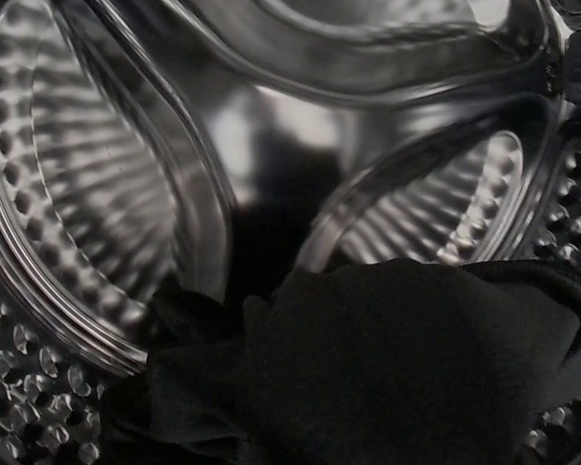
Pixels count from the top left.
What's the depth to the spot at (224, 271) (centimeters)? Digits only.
19.7

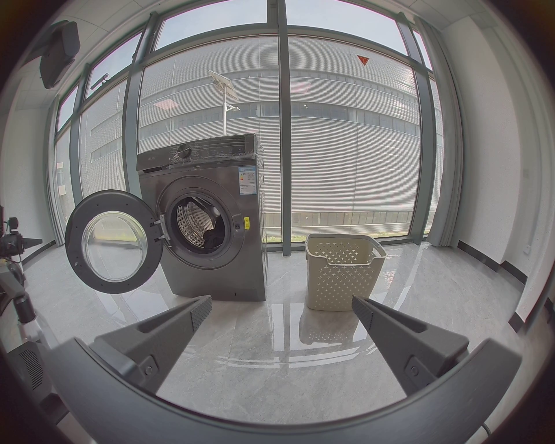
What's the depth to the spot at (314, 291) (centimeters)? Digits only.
67.7

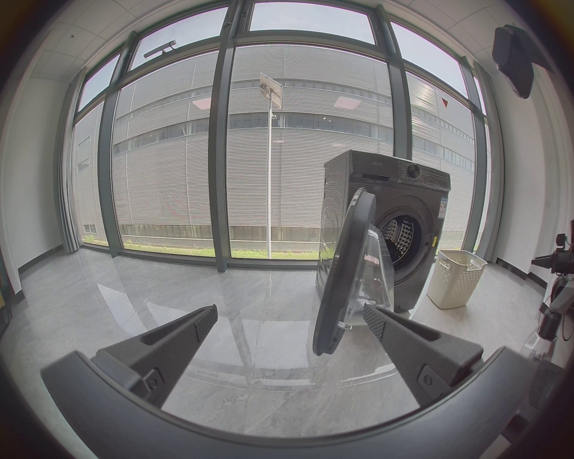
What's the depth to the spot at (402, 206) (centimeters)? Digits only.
55.9

